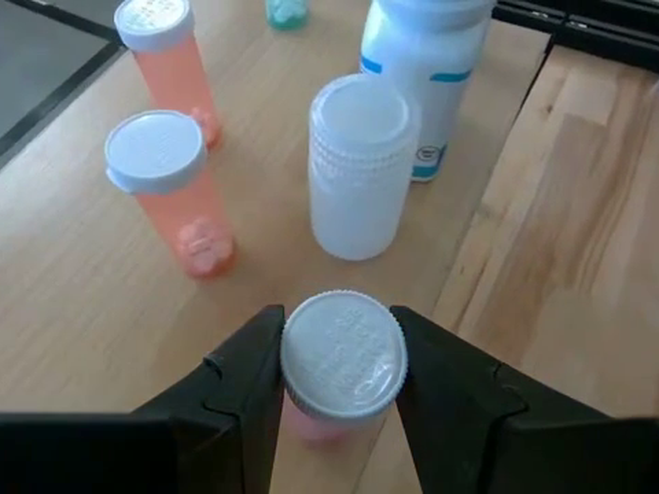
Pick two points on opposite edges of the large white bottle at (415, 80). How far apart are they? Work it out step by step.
Real size ≈ 3.5 cm
Edges: (361, 66), (463, 92)
Size in the image = √((463 - 361)² + (92 - 66)²) = 105 px
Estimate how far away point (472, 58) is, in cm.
13.9
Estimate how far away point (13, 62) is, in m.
1.791
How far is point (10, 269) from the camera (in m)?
0.176
